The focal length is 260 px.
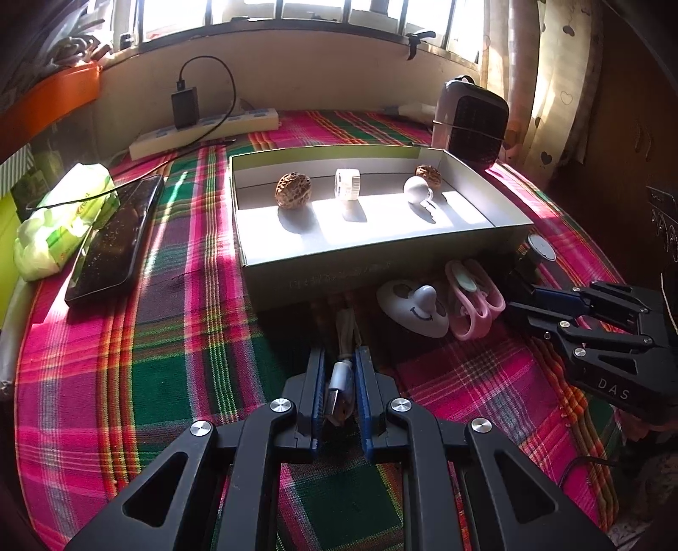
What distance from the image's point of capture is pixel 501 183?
0.33 metres

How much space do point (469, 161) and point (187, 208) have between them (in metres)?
0.37

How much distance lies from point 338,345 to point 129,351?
12.4 centimetres

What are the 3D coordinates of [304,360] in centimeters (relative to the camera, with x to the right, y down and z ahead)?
(-1.7, 3.6, 12.9)

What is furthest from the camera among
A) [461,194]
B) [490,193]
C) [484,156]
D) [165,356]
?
[484,156]

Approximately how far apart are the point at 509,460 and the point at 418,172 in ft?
0.86

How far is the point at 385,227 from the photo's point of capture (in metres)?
0.20

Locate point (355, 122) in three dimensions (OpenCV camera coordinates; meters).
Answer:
(0.032, -0.315, 0.426)

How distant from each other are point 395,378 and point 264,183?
20.3cm

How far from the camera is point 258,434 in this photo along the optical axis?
0.204 ft

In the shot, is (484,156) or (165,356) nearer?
(165,356)

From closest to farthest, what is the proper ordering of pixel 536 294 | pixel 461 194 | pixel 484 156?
pixel 536 294 < pixel 461 194 < pixel 484 156

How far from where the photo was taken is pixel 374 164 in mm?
254

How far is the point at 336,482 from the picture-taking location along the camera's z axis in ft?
0.30

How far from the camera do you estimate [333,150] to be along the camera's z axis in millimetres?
227

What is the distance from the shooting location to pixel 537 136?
23.21 inches

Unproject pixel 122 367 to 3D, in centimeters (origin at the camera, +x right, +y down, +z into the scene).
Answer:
(-12.5, 4.6, 10.7)

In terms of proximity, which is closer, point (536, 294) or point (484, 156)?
point (536, 294)

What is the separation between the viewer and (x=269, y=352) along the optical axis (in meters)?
0.13

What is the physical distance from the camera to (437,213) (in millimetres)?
228

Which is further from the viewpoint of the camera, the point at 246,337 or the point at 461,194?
the point at 461,194

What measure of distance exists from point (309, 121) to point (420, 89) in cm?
33.0

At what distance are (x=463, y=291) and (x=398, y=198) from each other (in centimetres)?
12.9
